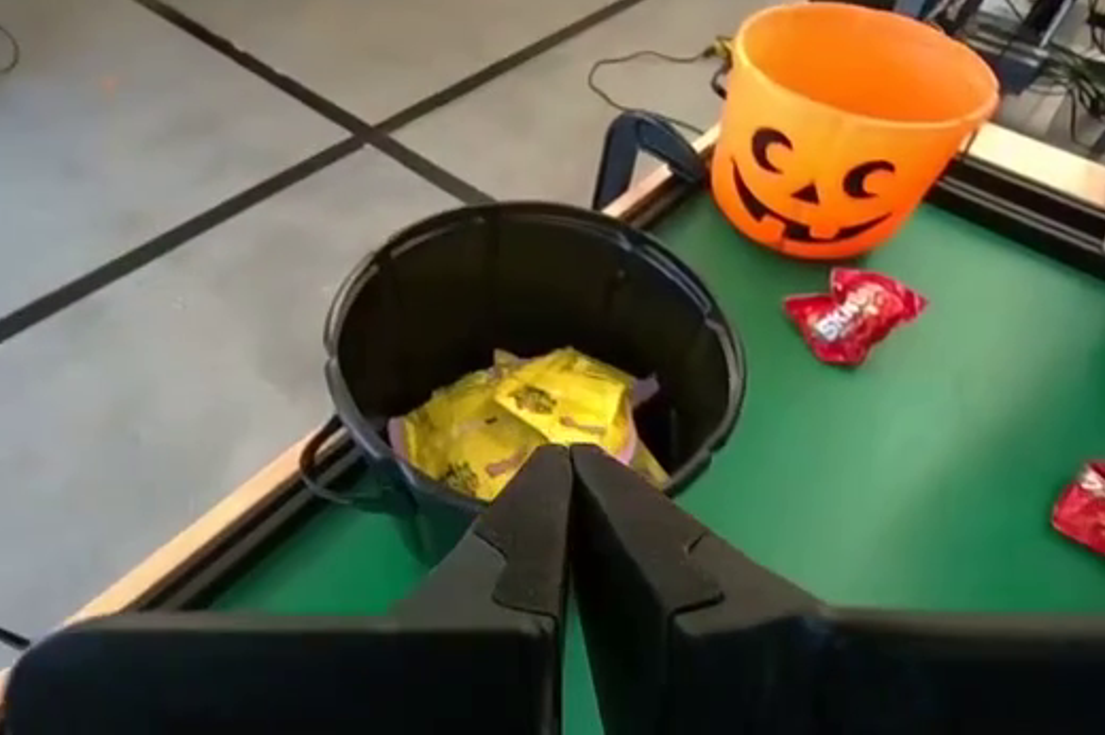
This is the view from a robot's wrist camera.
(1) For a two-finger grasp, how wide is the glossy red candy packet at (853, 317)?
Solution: about 7.4 centimeters
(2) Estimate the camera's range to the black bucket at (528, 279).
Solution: about 37.1 centimeters
